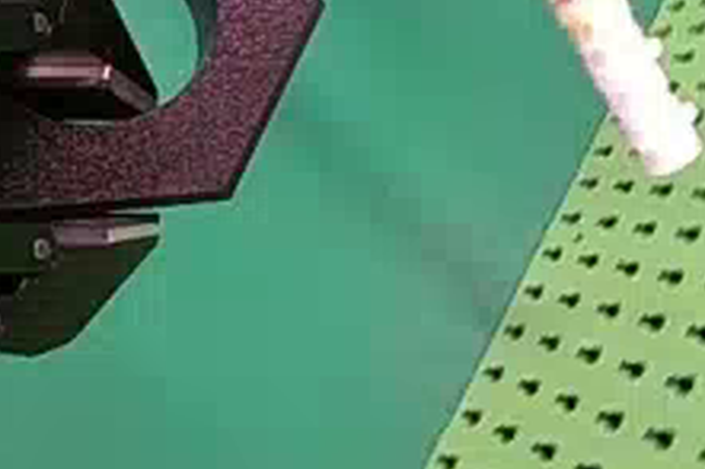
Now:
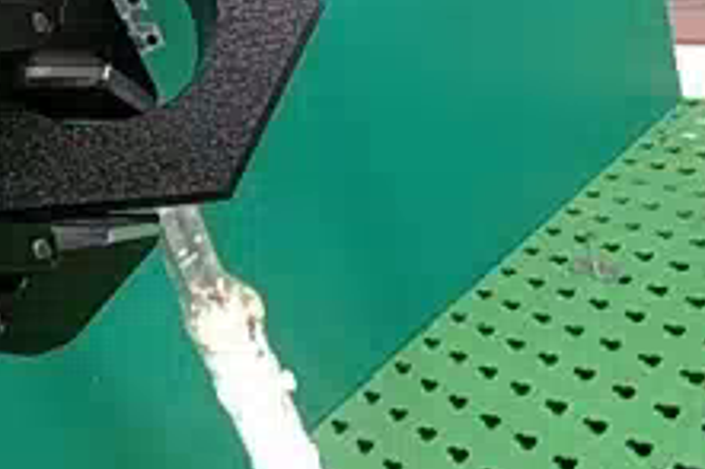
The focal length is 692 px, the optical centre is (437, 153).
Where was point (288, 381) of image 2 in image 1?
[655, 46]
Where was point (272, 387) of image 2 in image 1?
[648, 52]
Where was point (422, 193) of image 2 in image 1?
out of view
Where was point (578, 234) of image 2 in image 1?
out of view
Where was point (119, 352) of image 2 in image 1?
[397, 166]
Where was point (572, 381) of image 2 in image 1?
out of view
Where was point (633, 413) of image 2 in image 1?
out of view
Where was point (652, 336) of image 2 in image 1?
out of view
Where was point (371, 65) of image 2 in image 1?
out of view
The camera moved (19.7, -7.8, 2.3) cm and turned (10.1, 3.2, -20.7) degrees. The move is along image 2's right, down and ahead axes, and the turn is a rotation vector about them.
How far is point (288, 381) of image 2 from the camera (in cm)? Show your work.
Same point in image 1: (655, 46)
Lens distortion: small
With the camera's turn undone = (655, 46) rotated by (-10.1, -3.2, 20.7) degrees = (615, 242)
Disparity in x = 615 − 288 = 327 px
Pixels from centre = 615 − 437 = 178 px
Depth = (focal length × move right − pixels from centre × move ahead) / disparity = (692 × 19.7 − 178 × 2.3) / 327 = (13632.4 − 409.4) / 327 = 13223 / 327 = 40.4 cm
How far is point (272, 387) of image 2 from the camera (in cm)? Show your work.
Same point in image 1: (648, 52)
Lens distortion: small
With the camera's turn undone = (648, 52) rotated by (-10.1, -3.2, 20.7) degrees = (607, 245)
Disparity in x = 607 − 272 = 335 px
Pixels from centre = 607 − 437 = 170 px
Depth = (focal length × move right − pixels from centre × move ahead) / disparity = (692 × 19.7 − 170 × 2.3) / 335 = (13632.4 − 391) / 335 = 13241.4 / 335 = 39.5 cm
